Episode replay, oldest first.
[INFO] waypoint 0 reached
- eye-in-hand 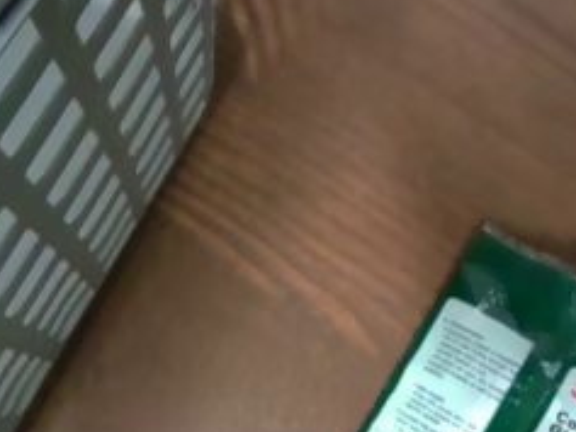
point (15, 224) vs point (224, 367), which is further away Point (224, 367)
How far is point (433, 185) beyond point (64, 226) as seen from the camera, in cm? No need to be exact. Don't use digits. Thirteen centimetres
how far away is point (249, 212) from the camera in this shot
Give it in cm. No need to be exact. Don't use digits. Forty-two centimetres
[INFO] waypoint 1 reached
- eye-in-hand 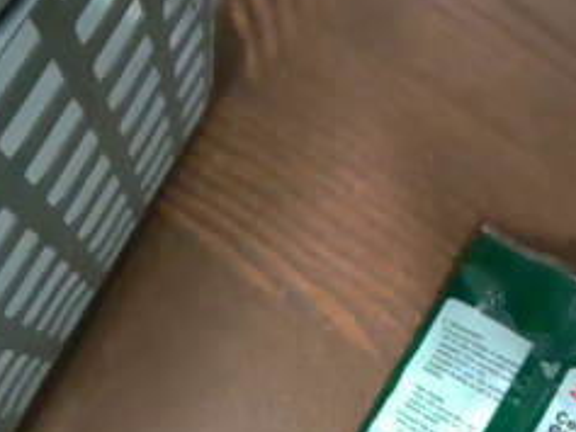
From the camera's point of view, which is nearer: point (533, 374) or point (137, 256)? Point (533, 374)
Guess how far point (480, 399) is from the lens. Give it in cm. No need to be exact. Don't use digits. Thirty-six centimetres
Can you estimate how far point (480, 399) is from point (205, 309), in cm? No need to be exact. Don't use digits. Fifteen centimetres
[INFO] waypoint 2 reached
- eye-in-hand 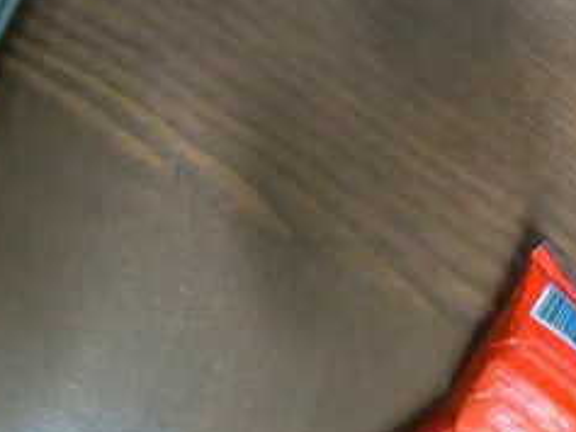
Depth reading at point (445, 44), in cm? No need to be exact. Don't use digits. Thirty-eight centimetres
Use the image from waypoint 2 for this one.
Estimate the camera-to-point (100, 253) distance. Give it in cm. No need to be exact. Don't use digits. Thirty-four centimetres
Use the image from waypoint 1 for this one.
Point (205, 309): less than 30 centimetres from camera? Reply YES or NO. NO
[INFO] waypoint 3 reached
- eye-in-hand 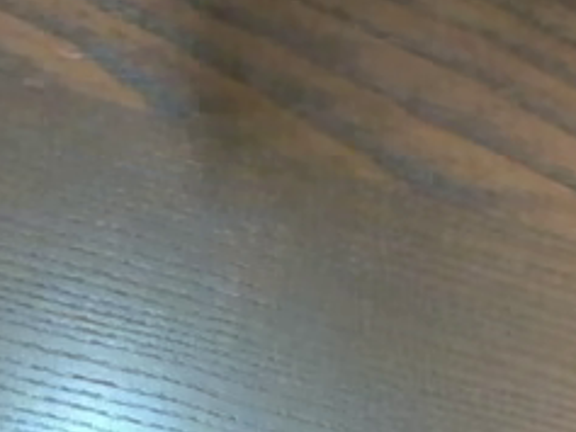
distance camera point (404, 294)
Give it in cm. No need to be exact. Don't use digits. Twenty-four centimetres
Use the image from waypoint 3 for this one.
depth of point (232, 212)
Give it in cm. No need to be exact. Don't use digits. Twenty-four centimetres
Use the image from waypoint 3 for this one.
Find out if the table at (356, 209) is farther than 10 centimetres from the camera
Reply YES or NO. YES
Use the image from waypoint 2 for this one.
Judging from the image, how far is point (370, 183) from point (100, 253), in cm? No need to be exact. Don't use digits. Twelve centimetres
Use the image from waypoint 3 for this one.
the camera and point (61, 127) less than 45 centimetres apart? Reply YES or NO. YES
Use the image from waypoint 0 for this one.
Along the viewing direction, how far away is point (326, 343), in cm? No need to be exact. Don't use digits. Forty centimetres
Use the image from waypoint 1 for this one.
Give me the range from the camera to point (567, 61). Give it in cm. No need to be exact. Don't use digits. Forty-five centimetres
